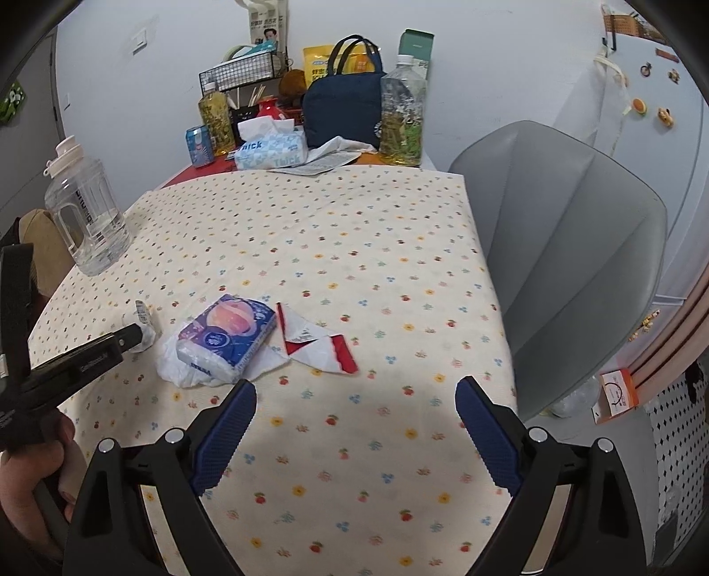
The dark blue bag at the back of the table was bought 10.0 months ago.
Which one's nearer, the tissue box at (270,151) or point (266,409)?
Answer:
Point (266,409)
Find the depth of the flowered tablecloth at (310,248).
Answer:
294 millimeters
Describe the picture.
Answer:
An open gripper faces a table with a flowered cloth holding tissue packs, scraps of paper, bottles and a dark bag, with a grey chair to the right and a hand holding a black device at the left.
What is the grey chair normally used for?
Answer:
Sitting on
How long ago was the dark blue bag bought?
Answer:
10.0 months ago
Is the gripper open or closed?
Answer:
Open
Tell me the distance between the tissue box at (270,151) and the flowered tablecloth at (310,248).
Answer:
295 millimeters
